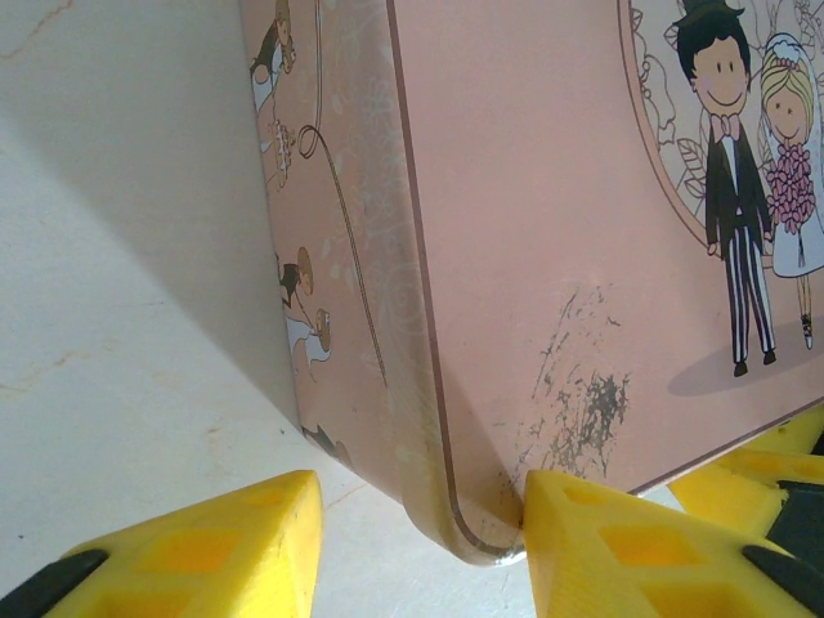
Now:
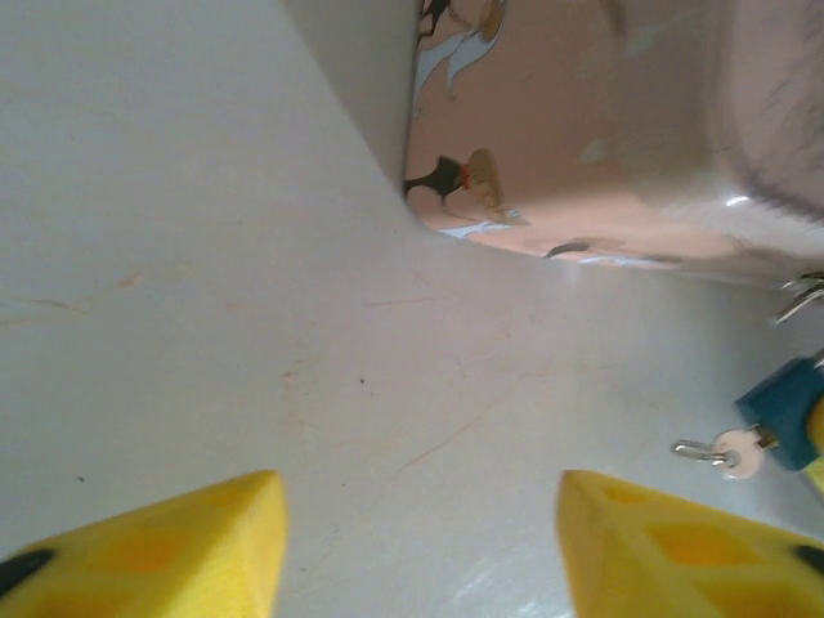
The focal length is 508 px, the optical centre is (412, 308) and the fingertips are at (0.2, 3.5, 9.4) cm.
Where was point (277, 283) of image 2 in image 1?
[195, 353]
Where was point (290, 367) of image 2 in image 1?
[213, 424]
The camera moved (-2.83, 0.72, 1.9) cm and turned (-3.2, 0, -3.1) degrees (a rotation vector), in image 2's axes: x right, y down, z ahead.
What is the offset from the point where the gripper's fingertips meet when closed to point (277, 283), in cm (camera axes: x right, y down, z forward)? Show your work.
In image 1: (195, 353)
Lens distortion: small
Without the rotation = (195, 353) rotated by (3.2, 0, 3.1) degrees = (194, 313)
Parallax in x = 194 - 277 = -83 px
Pixels from centre = 194 - 412 = -218 px
Depth = (focal length · move right - pixels from centre · move ahead) / parallax = (508 · (-2.83) - (-218) · 1.9) / (-83) = (-1437.64 - (-414.2)) / (-83) = -1023.44 / (-83) = 12.3 cm
Right of the camera = (x - centre x) · depth / focal length = (277 - 412) · 12.3 / 508 = -3.3 cm
Down from the camera = (y - centre y) · depth / focal length = (283 - 308) · 12.3 / 508 = -0.6 cm
From the fingertips = (right, down, depth) - fingertips = (-3.3, -0.6, 12.3) - (0.2, 3.5, 9.4) = (-3.5, -4.1, 2.9) cm
Between the fingers? no
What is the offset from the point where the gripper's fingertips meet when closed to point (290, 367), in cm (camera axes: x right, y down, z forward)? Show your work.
In image 1: (213, 424)
Lens distortion: small
Without the rotation = (213, 424) rotated by (3.2, 0, 3.1) degrees = (210, 384)
Parallax in x = 210 - 290 = -80 px
Pixels from centre = 210 - 412 = -202 px
Depth = (focal length · move right - pixels from centre · move ahead) / parallax = (508 · (-2.83) - (-202) · 1.9) / (-80) = (-1437.64 - (-383.8)) / (-80) = -1053.84 / (-80) = 13.2 cm
Right of the camera = (x - centre x) · depth / focal length = (290 - 412) · 13.2 / 508 = -3.2 cm
Down from the camera = (y - centre y) · depth / focal length = (367 - 308) · 13.2 / 508 = 1.5 cm
From the fingertips = (right, down, depth) - fingertips = (-3.2, 1.5, 13.2) - (0.2, 3.5, 9.4) = (-3.4, -2.0, 3.8) cm
Between the fingers? no
